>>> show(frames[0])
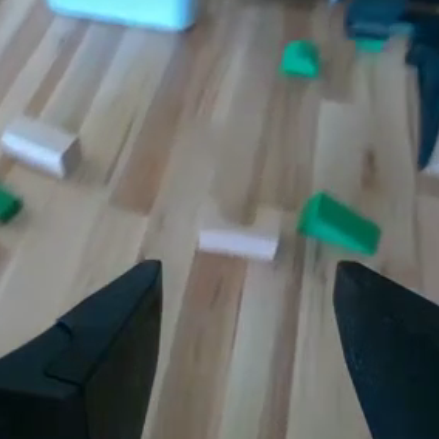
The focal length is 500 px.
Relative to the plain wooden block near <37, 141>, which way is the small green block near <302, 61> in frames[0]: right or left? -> right
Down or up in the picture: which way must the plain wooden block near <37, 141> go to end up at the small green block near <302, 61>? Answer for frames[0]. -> up
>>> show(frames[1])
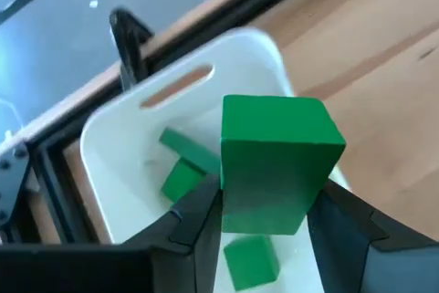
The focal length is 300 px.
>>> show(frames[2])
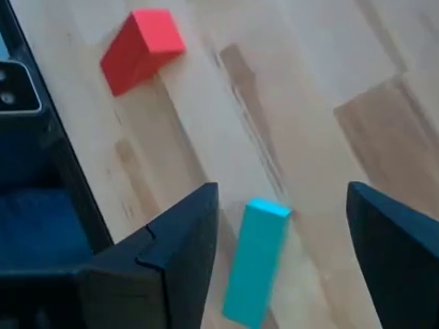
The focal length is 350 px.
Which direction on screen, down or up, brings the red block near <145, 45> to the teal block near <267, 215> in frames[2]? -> down
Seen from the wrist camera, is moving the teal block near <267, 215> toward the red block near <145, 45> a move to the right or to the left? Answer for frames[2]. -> left
